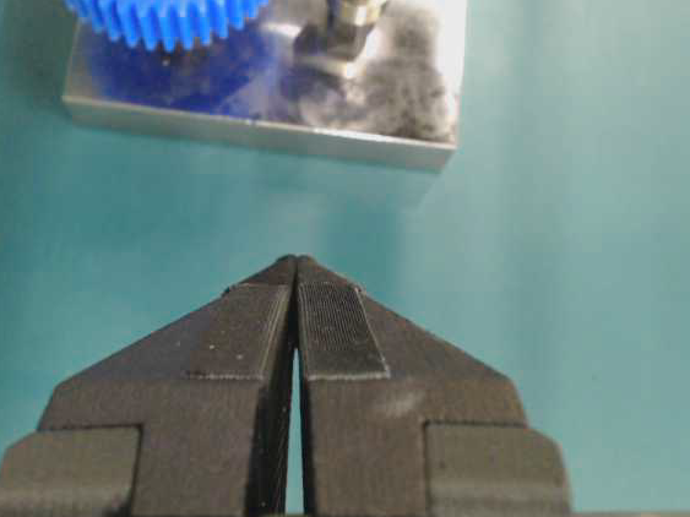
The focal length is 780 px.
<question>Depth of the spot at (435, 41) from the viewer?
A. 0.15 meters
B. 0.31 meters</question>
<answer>B</answer>
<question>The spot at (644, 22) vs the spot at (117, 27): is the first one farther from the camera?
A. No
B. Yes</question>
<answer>B</answer>
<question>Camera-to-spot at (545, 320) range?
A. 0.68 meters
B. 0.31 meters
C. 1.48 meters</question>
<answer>B</answer>
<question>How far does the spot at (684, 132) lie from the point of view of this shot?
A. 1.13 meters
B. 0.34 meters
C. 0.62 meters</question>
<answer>B</answer>
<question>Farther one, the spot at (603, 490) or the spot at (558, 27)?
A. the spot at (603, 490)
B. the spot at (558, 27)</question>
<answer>B</answer>
